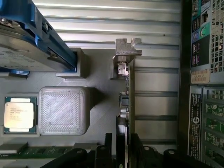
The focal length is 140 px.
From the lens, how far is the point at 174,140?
226 millimetres

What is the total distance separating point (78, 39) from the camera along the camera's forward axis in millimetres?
228

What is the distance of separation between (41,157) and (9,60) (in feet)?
0.437

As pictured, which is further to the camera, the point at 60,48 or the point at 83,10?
the point at 83,10

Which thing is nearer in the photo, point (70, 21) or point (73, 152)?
point (73, 152)

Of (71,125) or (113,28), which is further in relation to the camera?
(113,28)

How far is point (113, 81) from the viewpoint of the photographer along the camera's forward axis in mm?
222

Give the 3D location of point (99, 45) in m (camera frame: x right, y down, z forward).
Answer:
(-0.020, -0.066, 0.229)

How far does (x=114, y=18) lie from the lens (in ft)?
0.755

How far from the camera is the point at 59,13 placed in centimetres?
22.8

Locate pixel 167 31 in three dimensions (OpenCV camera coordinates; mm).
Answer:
(95, -91, 232)

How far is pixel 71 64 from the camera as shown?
166 millimetres

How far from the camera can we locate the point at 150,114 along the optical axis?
227 mm

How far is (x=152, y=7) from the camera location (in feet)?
0.760

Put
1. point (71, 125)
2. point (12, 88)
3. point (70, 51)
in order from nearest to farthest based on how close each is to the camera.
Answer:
point (71, 125)
point (70, 51)
point (12, 88)

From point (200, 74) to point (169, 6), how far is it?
0.426 ft

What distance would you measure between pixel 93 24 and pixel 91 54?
5.3 cm

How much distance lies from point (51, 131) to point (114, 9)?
0.220 m

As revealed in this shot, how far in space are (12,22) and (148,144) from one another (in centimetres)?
23.1

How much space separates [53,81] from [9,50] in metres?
0.112

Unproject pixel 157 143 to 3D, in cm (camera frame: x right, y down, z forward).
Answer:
(7.5, 9.6, 22.6)

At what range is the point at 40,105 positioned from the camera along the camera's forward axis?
0.078 meters

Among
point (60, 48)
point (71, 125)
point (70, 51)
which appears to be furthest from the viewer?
point (70, 51)
